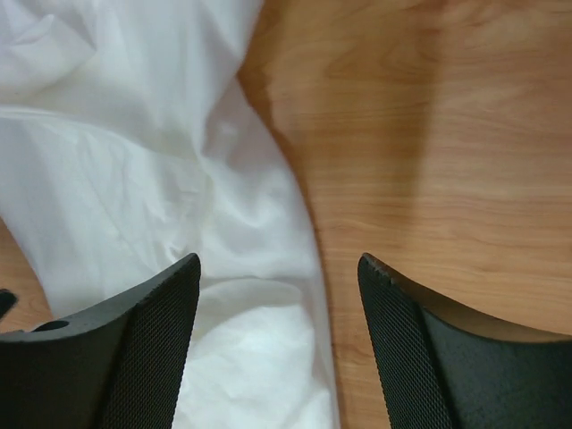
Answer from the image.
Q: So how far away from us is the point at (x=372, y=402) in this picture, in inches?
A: Maybe 9.5 inches.
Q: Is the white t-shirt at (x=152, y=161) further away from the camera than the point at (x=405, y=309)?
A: yes
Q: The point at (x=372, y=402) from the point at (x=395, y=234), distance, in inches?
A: Roughly 5.3 inches.
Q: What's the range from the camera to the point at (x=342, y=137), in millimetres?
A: About 170 millimetres.
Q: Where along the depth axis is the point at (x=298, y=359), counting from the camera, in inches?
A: Maybe 9.1 inches.
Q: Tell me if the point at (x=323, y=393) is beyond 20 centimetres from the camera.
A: yes
